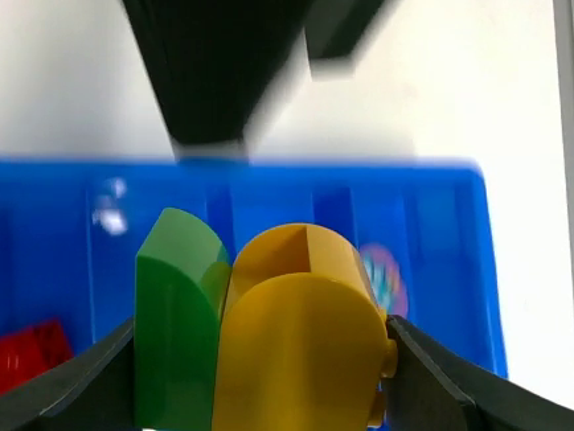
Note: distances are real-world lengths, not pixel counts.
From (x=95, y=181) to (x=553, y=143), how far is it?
43.2cm

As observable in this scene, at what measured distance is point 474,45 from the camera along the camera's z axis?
49.0 cm

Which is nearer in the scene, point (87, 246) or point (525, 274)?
point (87, 246)

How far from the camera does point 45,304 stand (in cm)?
31.3

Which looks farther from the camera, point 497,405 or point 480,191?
point 480,191

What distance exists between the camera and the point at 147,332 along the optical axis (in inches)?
4.43

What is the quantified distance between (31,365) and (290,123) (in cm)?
24.5

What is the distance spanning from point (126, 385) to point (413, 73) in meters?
0.40

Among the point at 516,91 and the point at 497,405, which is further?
the point at 516,91

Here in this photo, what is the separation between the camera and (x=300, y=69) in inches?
16.38

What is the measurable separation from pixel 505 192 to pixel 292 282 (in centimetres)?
41.5

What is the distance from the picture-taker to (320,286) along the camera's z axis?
0.363 feet

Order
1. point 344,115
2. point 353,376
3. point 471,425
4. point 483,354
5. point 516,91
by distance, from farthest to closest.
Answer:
point 516,91, point 344,115, point 483,354, point 353,376, point 471,425

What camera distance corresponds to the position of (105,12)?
365 mm

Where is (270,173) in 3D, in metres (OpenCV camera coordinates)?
(-0.010, -0.023, 0.300)

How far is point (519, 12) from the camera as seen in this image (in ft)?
1.71

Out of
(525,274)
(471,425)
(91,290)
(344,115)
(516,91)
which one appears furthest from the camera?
(516,91)

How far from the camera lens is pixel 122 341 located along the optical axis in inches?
4.75

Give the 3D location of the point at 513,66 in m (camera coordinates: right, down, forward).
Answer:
(0.213, -0.139, 0.505)

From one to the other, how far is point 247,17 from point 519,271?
1.466ft

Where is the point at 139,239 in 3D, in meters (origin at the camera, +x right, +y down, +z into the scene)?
(-0.098, 0.016, 0.342)

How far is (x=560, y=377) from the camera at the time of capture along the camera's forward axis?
0.46m

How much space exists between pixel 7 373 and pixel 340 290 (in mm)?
252
